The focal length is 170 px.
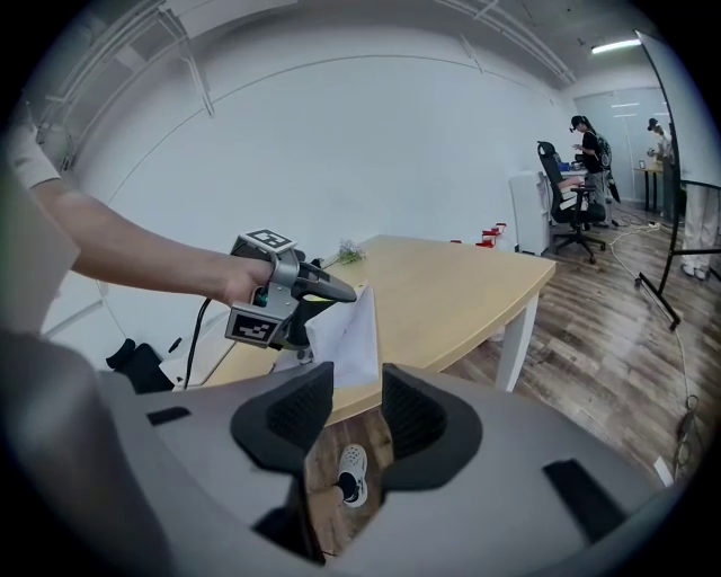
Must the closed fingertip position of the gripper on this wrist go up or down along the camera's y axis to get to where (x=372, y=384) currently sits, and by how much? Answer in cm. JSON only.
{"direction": "down", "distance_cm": 7.5}

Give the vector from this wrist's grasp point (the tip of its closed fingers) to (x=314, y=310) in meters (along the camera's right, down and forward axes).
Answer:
(-0.064, -0.011, 0.149)

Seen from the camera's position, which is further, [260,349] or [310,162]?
[310,162]

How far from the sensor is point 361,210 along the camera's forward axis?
3.582 ft

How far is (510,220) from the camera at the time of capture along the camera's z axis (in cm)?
148.2

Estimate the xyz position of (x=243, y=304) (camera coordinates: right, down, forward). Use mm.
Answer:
(-115, 21, 148)

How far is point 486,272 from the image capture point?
29.9 cm

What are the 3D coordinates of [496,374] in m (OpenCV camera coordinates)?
(0.721, 0.489, 0.703)

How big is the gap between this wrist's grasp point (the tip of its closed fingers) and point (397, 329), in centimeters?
17.3

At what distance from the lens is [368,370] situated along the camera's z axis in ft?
0.686

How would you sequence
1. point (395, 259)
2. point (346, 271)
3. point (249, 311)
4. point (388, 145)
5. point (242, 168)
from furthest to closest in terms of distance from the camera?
1. point (388, 145)
2. point (242, 168)
3. point (346, 271)
4. point (395, 259)
5. point (249, 311)

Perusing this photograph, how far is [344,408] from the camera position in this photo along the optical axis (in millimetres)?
180

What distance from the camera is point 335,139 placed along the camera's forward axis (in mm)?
914

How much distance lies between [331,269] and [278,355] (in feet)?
1.687

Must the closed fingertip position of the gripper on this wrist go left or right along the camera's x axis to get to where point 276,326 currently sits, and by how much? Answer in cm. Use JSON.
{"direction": "left", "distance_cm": 8.3}

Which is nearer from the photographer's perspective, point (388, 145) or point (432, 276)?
point (432, 276)

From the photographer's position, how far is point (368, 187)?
3.481 ft

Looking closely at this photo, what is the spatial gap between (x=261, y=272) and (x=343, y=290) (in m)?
0.118

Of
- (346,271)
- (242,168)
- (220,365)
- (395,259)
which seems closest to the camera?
(220,365)

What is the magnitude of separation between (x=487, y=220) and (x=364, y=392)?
73.87 inches

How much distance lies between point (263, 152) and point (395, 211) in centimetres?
97.4

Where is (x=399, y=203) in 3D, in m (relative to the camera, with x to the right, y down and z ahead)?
(0.275, -0.574, 1.143)

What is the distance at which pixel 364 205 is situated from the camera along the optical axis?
1089 mm

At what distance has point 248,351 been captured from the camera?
1.242 ft

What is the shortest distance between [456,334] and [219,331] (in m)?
0.581

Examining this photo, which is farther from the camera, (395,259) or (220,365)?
(395,259)

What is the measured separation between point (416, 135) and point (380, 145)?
332mm
